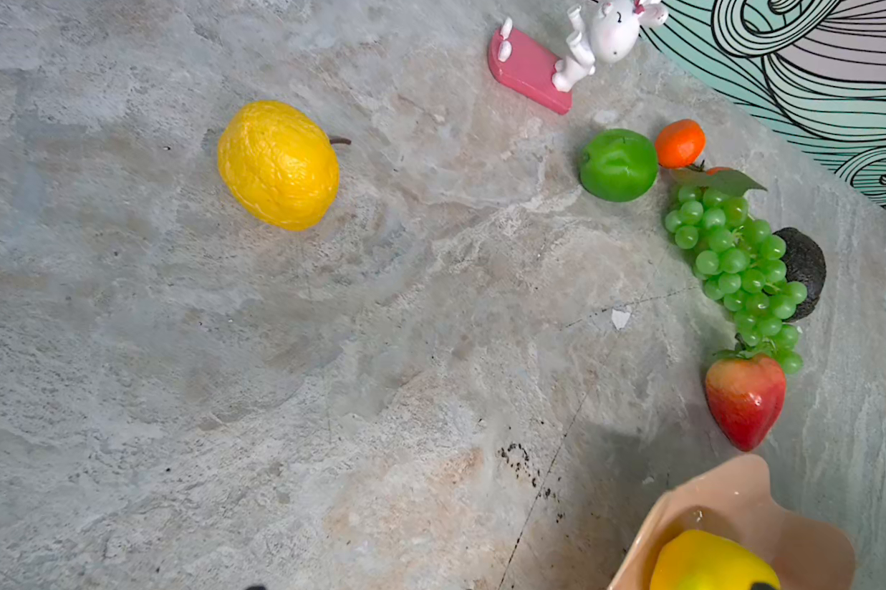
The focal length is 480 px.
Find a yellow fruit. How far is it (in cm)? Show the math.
Position in the image: (276, 157)
Edge pixels: (250, 211), (308, 118)
Size in the image = √((308 − 250)² + (211 − 118)²) = 110 px
Real size ≈ 5.1 cm
Distance from the camera = focal length × real size ÷ size in the image = 480 × 5.1 ÷ 110 = 22.3 cm
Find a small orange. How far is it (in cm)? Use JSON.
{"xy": [682, 142], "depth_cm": 42.5}
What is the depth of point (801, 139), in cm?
63.8
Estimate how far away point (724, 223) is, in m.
0.393
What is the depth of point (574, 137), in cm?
40.5
